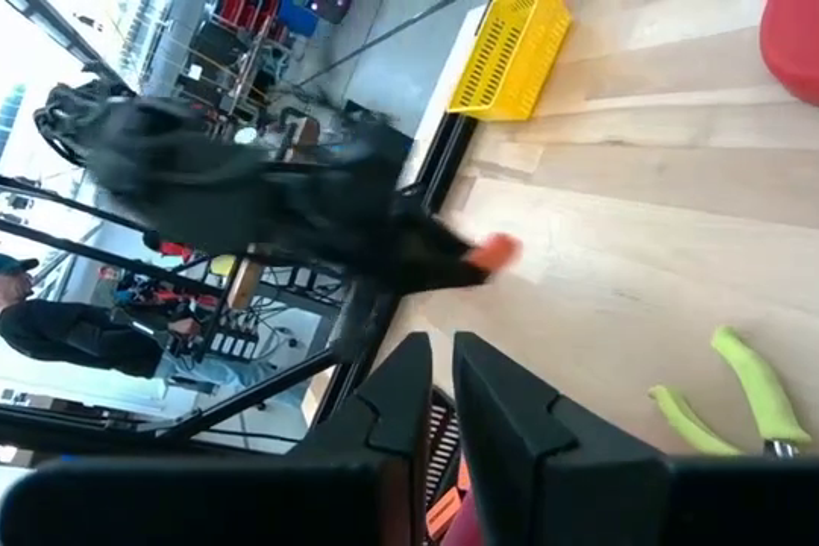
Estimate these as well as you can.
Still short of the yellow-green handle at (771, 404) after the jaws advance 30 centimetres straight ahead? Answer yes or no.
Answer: No.
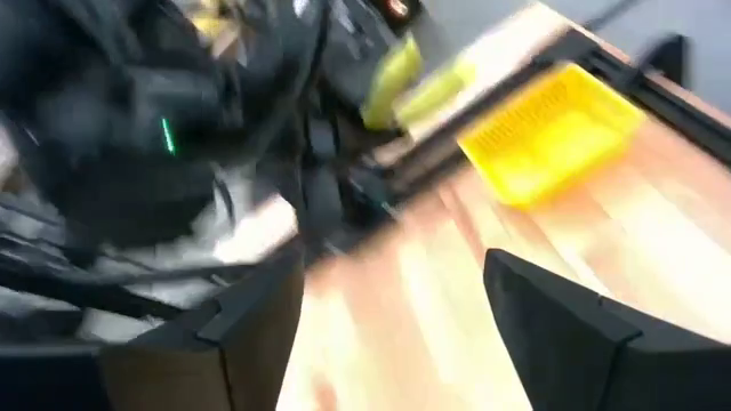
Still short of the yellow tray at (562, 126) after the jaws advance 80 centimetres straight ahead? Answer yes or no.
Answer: No.
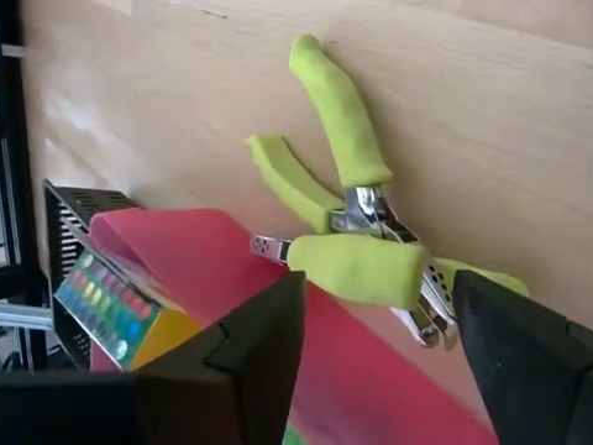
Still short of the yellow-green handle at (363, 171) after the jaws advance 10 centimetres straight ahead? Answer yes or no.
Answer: No.
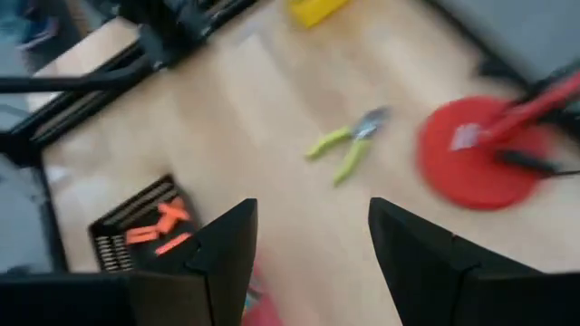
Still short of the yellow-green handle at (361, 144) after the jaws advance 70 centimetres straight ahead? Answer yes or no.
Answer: No.
